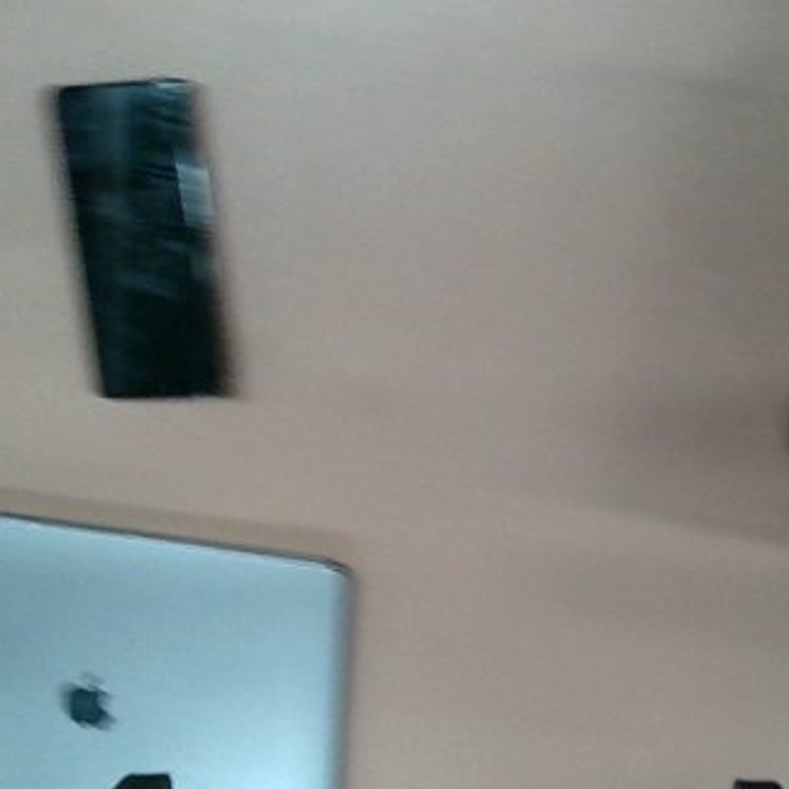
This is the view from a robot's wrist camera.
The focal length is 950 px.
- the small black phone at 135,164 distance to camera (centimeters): 46.5
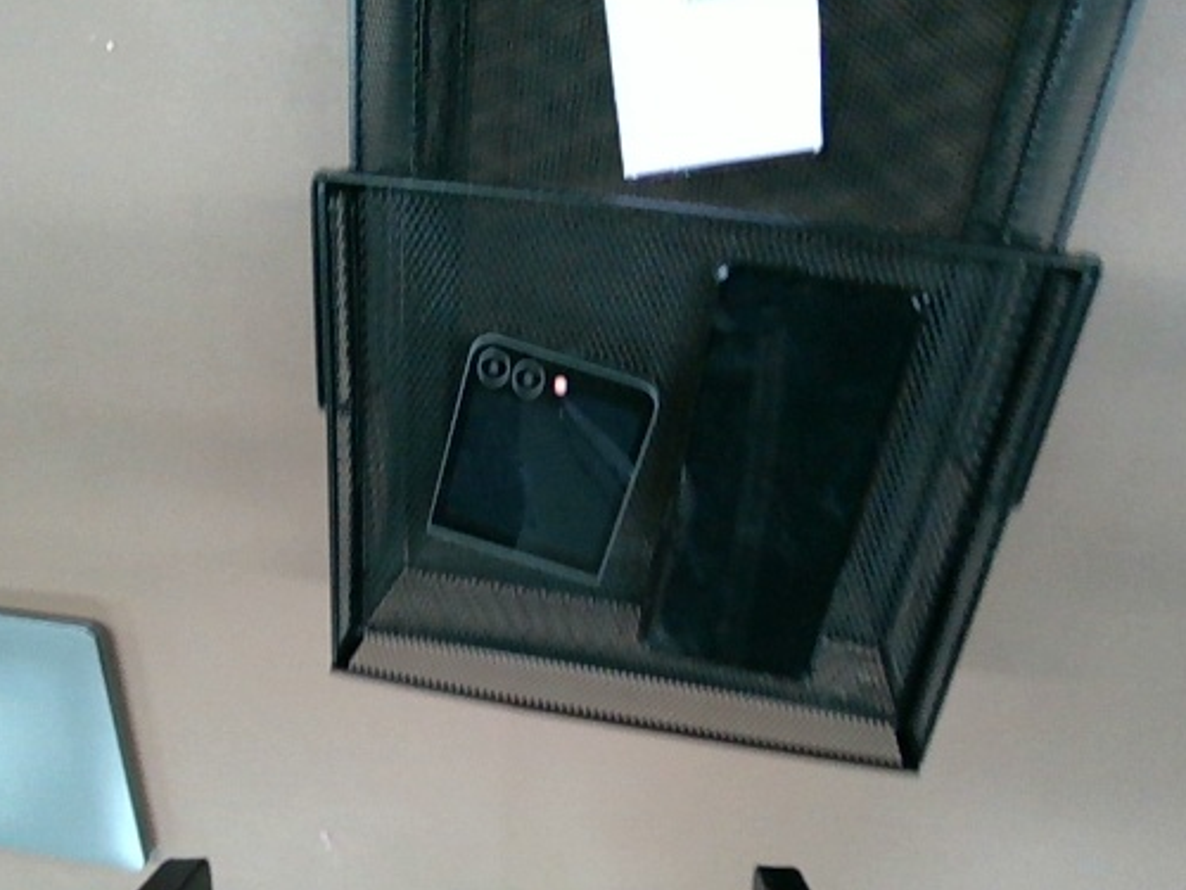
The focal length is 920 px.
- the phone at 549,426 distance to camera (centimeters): 34.6
